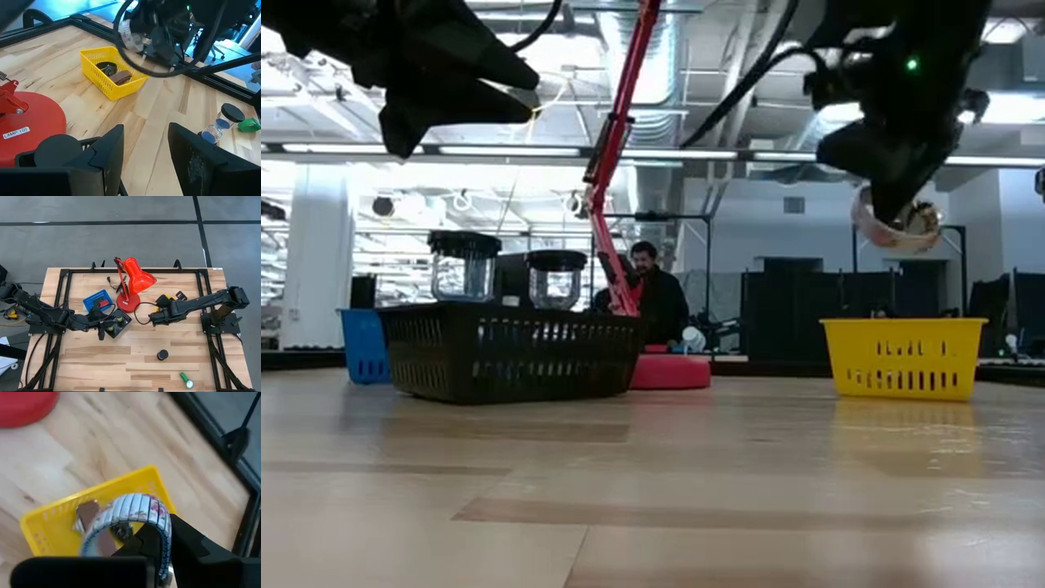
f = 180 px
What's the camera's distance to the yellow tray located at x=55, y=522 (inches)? Roughly 8.3 inches.
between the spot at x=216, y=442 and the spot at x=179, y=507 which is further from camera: I think the spot at x=216, y=442.
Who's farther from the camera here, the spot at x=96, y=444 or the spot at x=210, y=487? The spot at x=210, y=487 is more distant.
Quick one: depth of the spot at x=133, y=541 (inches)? That's 2.8 inches.
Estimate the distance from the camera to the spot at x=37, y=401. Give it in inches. Its depth is about 8.3 inches.
